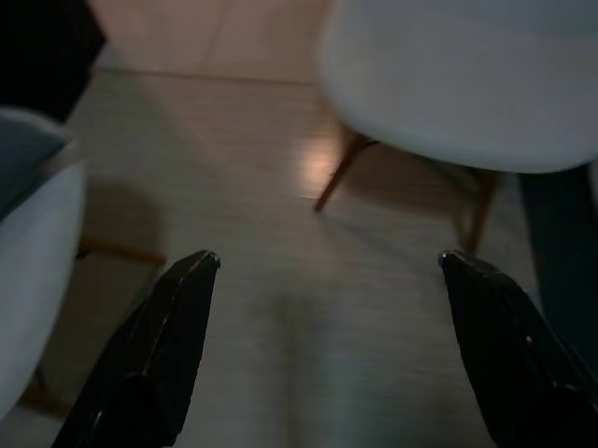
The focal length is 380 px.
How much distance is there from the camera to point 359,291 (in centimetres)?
84.3

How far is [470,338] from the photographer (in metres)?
0.093

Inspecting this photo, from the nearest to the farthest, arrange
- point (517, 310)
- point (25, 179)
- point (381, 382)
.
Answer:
point (517, 310), point (25, 179), point (381, 382)

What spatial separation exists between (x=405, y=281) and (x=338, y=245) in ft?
0.553

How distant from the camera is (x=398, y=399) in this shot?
31.04 inches

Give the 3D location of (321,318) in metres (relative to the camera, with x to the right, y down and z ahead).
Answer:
(0.038, 0.202, 0.829)

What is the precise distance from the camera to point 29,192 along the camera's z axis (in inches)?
15.84

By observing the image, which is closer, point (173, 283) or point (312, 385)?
point (173, 283)

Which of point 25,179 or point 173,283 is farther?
point 25,179

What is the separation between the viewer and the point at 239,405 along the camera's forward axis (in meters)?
0.792

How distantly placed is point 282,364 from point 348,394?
14.8 cm

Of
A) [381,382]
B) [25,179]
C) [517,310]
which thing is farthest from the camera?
[381,382]

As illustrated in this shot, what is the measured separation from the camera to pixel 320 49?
59.0cm

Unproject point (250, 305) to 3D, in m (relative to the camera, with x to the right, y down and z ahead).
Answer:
(-0.116, 0.176, 0.840)

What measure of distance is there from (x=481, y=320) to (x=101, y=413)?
0.077 m

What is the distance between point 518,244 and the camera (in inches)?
32.64

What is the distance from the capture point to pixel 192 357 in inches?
3.47

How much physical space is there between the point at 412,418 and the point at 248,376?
1.137 ft

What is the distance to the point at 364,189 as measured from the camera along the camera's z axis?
3.130 feet

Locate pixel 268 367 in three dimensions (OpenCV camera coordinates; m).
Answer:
(-0.075, 0.299, 0.808)

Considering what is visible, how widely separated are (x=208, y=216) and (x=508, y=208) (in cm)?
69.8

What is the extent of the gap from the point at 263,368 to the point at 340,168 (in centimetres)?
44.7

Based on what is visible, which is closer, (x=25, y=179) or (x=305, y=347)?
(x=25, y=179)
